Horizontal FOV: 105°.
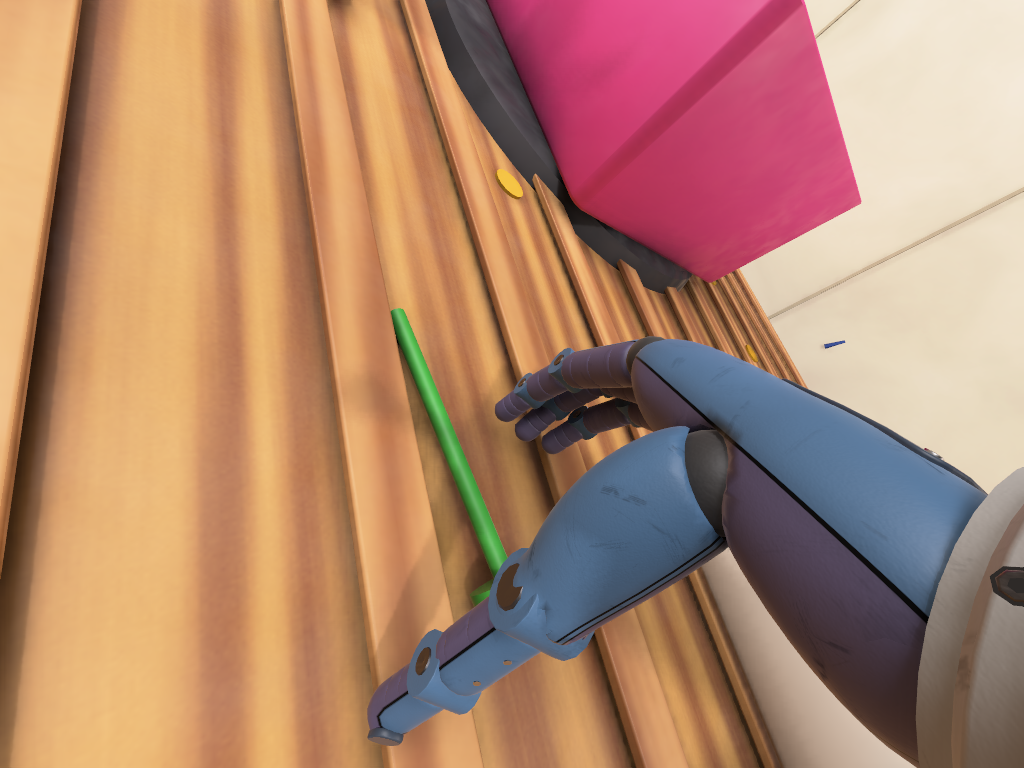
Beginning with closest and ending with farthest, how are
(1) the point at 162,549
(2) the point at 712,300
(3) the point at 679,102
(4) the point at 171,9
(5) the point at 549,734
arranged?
(1) the point at 162,549 < (5) the point at 549,734 < (4) the point at 171,9 < (3) the point at 679,102 < (2) the point at 712,300

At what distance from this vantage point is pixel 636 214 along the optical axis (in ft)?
1.523

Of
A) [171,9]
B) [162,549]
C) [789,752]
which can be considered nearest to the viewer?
[162,549]

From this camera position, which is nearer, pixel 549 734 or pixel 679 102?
pixel 549 734

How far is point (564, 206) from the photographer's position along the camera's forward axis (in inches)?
18.25

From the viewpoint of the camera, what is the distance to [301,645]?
14.2 cm

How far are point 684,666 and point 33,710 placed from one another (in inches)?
12.37

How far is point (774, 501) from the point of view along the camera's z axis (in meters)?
0.065

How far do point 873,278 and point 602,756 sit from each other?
5.140ft

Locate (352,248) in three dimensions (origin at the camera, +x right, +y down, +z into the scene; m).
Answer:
(-0.090, -0.076, 0.223)

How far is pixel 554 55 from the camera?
0.449 metres

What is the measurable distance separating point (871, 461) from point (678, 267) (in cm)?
62.1

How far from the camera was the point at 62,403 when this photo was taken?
12.9 centimetres

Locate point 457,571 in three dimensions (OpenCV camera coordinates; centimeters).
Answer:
(-2.7, 9.2, 19.3)

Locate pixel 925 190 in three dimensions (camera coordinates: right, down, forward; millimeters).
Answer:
(1200, -562, 1148)

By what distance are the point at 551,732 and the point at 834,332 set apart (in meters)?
1.540

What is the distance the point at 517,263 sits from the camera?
35.9 cm

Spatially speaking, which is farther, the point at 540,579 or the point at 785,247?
the point at 785,247

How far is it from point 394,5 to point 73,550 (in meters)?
0.552

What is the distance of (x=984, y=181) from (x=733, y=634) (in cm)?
154.2

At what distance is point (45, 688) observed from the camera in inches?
4.11

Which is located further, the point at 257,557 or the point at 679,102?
the point at 679,102

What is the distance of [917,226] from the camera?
45.56 inches
